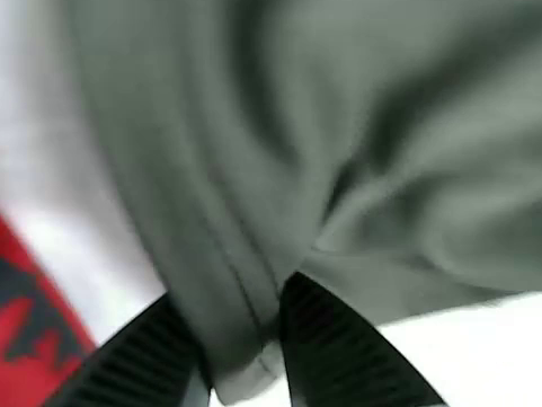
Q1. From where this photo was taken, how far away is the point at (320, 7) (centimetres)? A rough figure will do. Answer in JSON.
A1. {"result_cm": 9}

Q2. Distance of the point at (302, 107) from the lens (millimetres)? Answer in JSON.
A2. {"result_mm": 103}

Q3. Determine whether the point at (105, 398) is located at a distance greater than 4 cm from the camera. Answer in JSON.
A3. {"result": true}

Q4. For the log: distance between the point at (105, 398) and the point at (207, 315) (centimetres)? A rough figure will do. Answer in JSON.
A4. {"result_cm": 3}

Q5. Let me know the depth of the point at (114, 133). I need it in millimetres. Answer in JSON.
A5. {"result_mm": 101}

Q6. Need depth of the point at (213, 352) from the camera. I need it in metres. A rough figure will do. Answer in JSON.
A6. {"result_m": 0.11}

